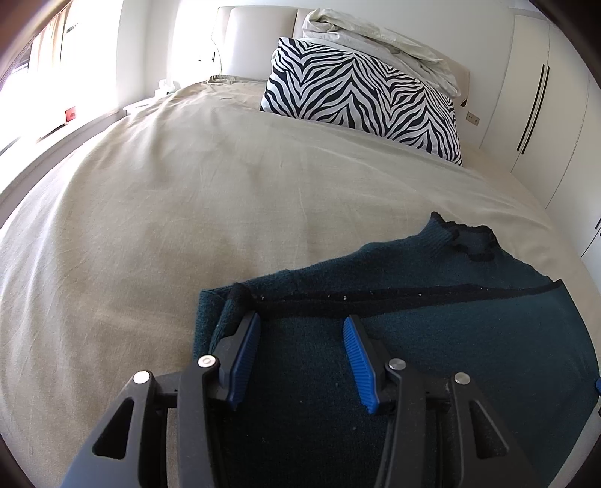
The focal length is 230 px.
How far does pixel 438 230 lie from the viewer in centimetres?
19.3

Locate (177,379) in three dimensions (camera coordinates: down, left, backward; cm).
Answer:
(4.4, 4.4, -6.6)

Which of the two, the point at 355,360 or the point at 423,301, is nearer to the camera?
the point at 355,360

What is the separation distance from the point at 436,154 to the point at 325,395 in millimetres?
670

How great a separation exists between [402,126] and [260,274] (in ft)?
1.925

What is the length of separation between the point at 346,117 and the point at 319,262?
50.4cm

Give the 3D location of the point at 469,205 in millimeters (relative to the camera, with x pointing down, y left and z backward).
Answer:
(-88, -287, -304)

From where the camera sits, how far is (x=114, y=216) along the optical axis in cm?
15.4

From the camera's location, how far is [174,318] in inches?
4.38

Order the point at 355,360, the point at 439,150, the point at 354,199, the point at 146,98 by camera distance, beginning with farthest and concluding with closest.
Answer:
the point at 146,98 > the point at 439,150 > the point at 354,199 > the point at 355,360

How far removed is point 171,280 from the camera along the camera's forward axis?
4.99 inches

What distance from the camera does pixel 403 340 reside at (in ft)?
0.393

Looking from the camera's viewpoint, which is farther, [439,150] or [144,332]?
[439,150]

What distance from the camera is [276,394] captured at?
9.2 centimetres

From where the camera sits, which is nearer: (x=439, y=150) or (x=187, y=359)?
(x=187, y=359)

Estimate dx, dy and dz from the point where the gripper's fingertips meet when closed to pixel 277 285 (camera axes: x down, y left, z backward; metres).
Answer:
(-0.018, 0.013, -0.002)

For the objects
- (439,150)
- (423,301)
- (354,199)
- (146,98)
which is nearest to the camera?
(423,301)

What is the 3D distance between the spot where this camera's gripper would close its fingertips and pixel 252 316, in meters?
0.031

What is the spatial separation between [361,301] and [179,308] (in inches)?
4.26

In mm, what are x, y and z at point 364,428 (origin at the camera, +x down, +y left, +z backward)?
(79, -30, -82)

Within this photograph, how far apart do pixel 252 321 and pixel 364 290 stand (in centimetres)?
7.4

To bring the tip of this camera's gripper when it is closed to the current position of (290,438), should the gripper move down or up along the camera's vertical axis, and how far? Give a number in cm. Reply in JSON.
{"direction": "down", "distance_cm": 4.5}

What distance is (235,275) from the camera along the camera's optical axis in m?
0.139

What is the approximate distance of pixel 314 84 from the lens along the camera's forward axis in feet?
1.511

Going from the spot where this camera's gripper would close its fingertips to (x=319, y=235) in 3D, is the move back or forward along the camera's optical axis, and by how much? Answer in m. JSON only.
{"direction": "forward", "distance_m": 0.048}

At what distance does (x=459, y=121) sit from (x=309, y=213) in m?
2.351

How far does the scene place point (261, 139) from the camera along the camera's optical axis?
310mm
